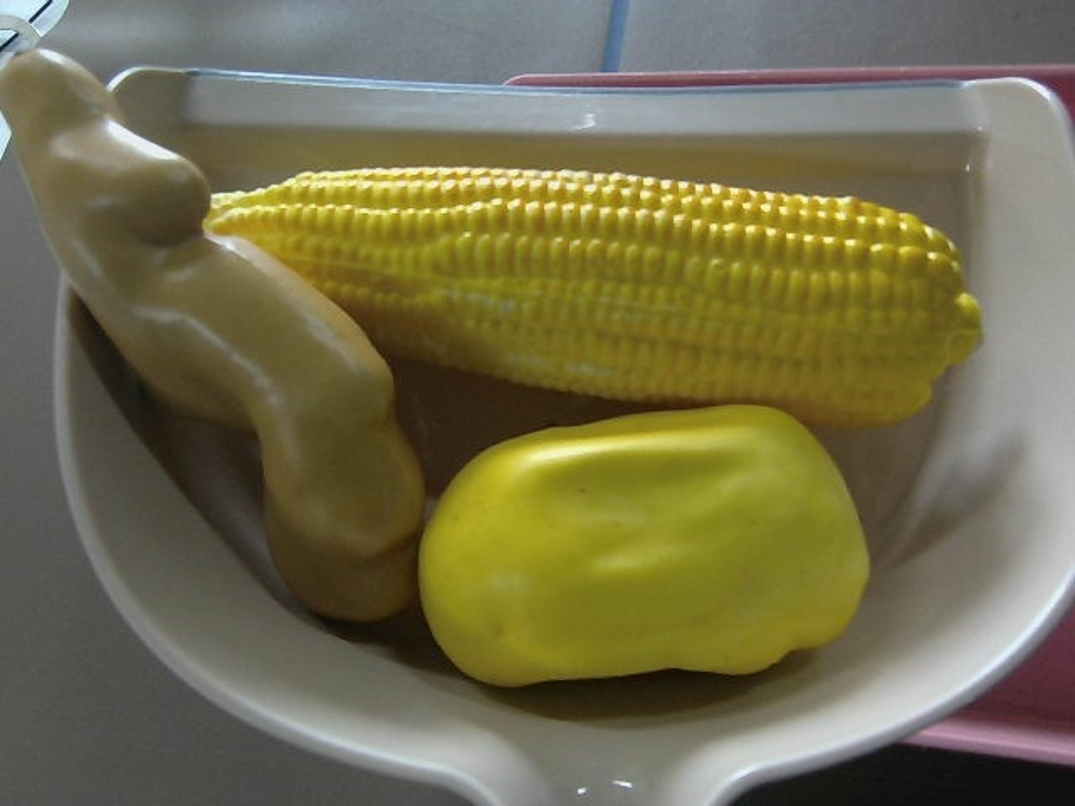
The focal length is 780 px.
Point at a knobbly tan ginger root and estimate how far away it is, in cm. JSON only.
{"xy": [225, 334], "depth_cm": 13.7}
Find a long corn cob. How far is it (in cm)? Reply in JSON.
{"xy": [827, 309], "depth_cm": 14.8}
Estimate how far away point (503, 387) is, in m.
0.183
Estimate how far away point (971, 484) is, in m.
0.173
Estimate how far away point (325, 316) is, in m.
0.145
